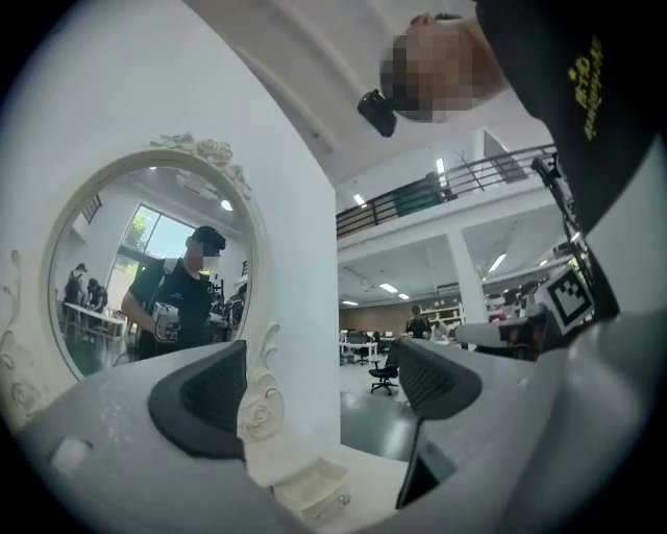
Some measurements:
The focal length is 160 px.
As the crow flies, the surface at (345, 153) to the surface at (302, 217) is 4.26 metres.
From the camera's viewpoint, the closer of the surface at (347, 169) and the surface at (293, 153) is the surface at (293, 153).
Of the surface at (291, 180) and the surface at (327, 120), nearest the camera position is the surface at (291, 180).
The estimated depth of the surface at (345, 153) from the camera is 3.77 metres.
In this image, the depth of the surface at (396, 236) is roughly 2.53 metres.
The distance from the camera to the surface at (302, 217) comes out to 0.64 metres.
